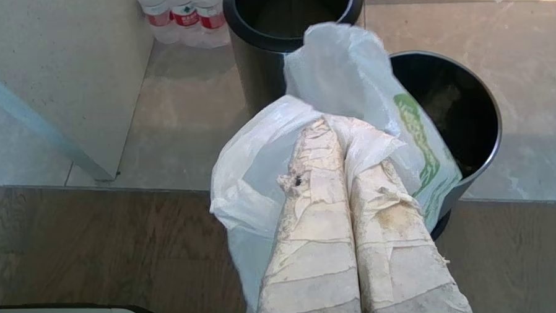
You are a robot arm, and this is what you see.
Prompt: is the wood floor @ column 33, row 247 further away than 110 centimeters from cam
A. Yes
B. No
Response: B

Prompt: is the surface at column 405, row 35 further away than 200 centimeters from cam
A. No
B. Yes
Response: A

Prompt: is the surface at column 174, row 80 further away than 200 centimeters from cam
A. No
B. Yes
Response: A

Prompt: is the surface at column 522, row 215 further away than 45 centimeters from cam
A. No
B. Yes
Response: B

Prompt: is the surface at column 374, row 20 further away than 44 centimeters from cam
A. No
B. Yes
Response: B

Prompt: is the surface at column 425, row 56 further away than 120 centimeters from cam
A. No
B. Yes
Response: A

